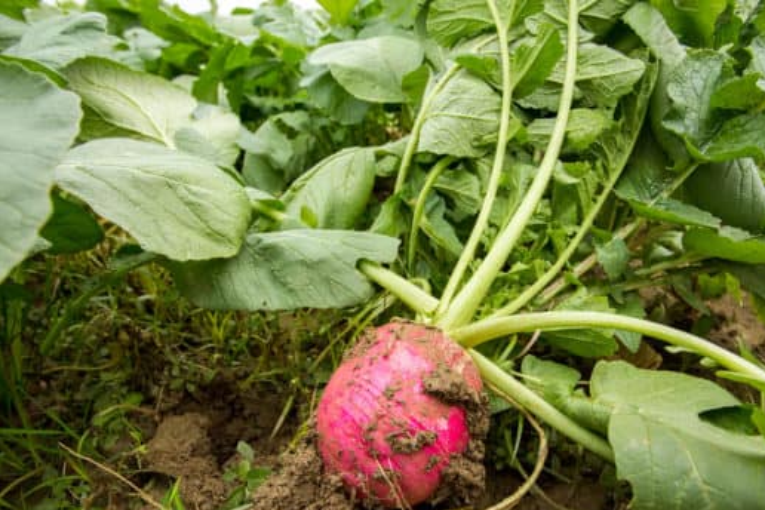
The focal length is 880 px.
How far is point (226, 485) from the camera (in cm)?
44.2
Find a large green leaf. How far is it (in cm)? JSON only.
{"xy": [700, 463], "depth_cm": 37.6}
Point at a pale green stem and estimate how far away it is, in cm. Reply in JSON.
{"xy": [633, 326], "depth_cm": 42.6}
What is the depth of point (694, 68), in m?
0.469
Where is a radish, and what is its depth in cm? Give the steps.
Position in the image: (405, 418)
Edges: (395, 322), (414, 504)
Size in the image = sqrt((414 - 395)**2 + (504 - 322)**2) = 183 px
True size ~ 8.7 cm
Distance = focal length * true size / size in the image = 880 * 8.7 / 183 = 41.8 cm
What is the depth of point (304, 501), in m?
0.412
